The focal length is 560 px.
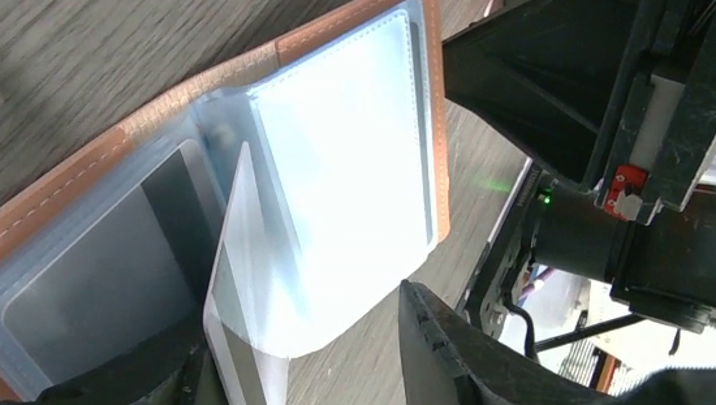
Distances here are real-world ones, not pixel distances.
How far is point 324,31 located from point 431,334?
0.273 feet

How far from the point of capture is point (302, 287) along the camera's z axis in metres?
0.159

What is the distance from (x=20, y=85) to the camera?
0.096 meters

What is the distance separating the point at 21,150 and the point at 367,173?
9.3 centimetres

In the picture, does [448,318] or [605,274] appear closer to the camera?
[448,318]

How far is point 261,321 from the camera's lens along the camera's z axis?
0.485ft

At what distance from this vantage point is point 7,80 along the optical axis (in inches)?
3.69

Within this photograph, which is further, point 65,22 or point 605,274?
point 605,274

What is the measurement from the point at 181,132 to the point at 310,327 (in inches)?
2.91

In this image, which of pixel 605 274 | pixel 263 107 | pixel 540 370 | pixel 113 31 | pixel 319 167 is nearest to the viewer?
pixel 540 370

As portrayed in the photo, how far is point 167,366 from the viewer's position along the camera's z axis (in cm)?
8.2

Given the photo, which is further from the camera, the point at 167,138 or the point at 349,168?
the point at 349,168

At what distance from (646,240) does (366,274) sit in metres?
0.247

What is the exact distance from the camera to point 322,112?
0.145 metres

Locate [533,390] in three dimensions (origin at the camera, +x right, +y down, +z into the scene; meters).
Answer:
(0.023, 0.025, 0.074)

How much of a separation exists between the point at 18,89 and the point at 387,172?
10.4 centimetres

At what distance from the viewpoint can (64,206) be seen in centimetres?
10.7

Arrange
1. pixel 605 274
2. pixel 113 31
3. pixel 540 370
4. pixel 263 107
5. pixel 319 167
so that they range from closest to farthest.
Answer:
pixel 540 370 → pixel 113 31 → pixel 263 107 → pixel 319 167 → pixel 605 274

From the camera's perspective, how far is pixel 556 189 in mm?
404

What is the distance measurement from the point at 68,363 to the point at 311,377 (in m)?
0.115

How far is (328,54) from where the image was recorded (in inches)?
5.52

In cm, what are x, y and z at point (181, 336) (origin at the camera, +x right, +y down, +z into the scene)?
(-3.1, 2.4, 9.8)

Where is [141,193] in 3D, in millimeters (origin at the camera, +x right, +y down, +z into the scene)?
(-47, -2, 118)
